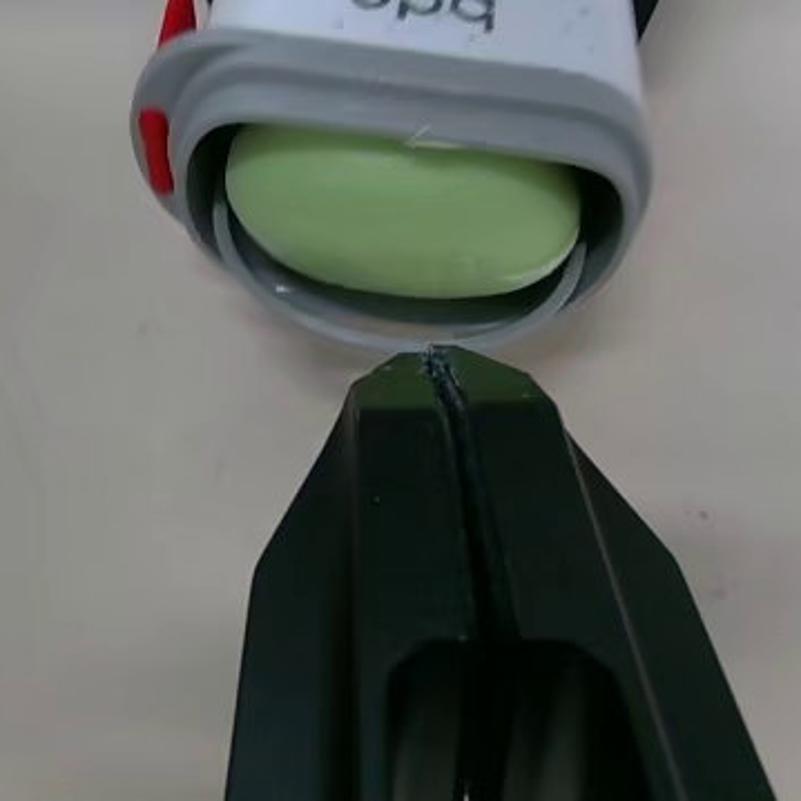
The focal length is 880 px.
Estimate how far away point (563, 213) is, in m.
0.117
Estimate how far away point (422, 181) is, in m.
0.116
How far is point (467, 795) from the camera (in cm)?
6.4
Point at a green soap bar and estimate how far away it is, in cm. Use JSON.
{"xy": [355, 213], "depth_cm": 11.8}
